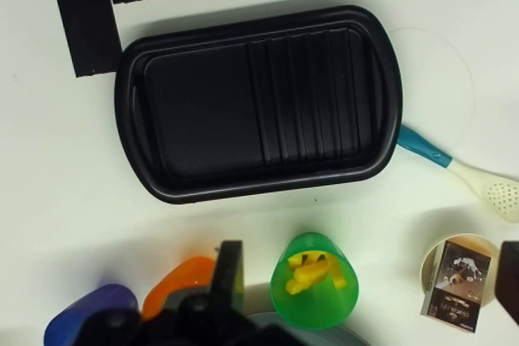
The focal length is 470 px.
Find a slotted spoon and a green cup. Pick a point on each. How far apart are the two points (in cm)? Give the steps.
Slotted spoon: pixel (510, 197), depth ≈ 45.5 cm
Green cup: pixel (316, 309), depth ≈ 44.5 cm
Gap in the image plane ≈ 21.5 cm
Depth gap = 45.5 − 44.5 = 1.0 cm
Total distance = √(gap in the image plane² + depth gap²) = √(21.5² + 1.0²) = 21.5 cm
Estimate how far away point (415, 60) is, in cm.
43.1
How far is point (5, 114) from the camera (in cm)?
48.2
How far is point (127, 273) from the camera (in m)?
0.504
